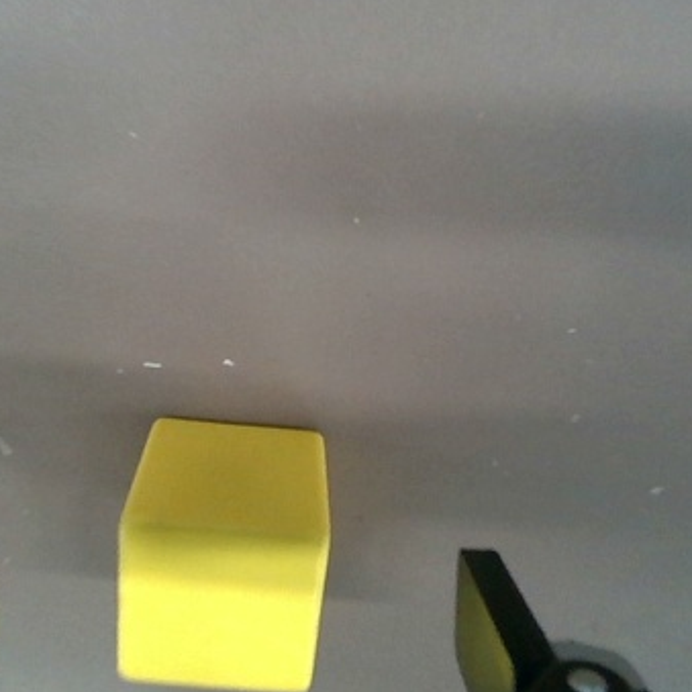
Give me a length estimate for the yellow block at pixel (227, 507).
roughly 6.6 cm
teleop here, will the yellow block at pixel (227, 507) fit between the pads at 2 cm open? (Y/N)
N
